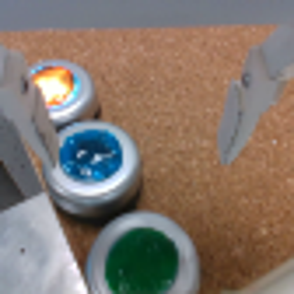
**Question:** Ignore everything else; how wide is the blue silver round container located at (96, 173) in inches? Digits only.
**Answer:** 2.5

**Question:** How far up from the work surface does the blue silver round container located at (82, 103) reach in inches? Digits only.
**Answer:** 1.7

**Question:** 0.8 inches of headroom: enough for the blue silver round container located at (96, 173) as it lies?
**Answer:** No

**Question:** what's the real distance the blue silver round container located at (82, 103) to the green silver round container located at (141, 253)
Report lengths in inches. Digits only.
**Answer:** 5.1

